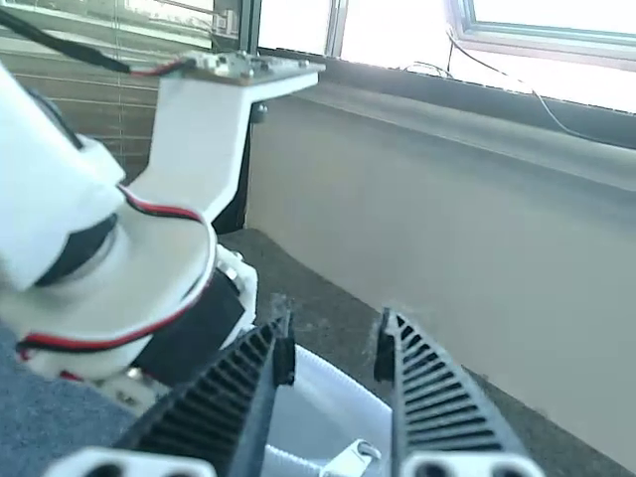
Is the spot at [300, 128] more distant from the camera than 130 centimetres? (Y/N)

N

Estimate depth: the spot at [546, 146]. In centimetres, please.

Approx. 40.0 centimetres

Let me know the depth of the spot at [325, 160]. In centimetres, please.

Approx. 63.2 centimetres

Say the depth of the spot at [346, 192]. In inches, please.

Approx. 24.0 inches

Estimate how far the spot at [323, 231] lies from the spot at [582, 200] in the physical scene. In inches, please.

Approx. 13.6 inches

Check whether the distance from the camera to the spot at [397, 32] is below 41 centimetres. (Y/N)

N

